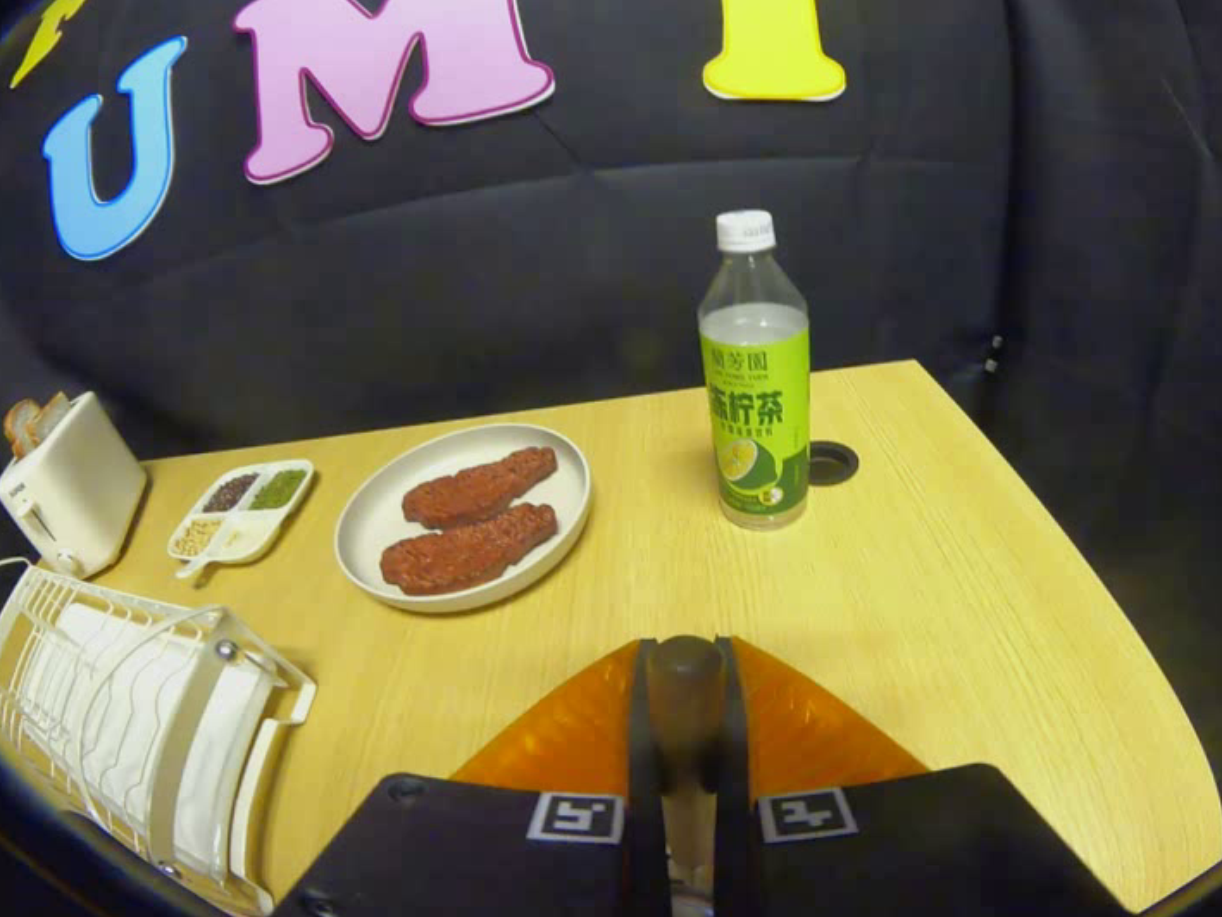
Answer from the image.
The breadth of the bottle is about 5.7 centimetres.
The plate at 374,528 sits 38.1 centimetres from the camera.
